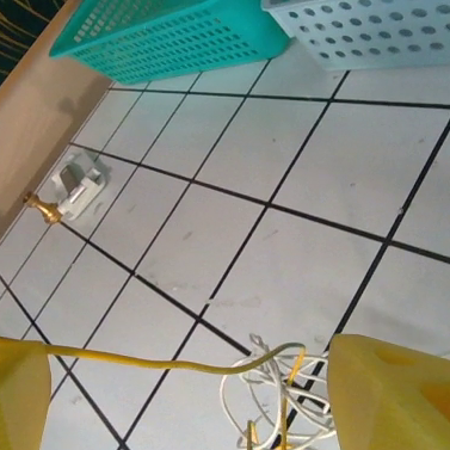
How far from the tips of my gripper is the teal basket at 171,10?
Roughly 37.4 centimeters
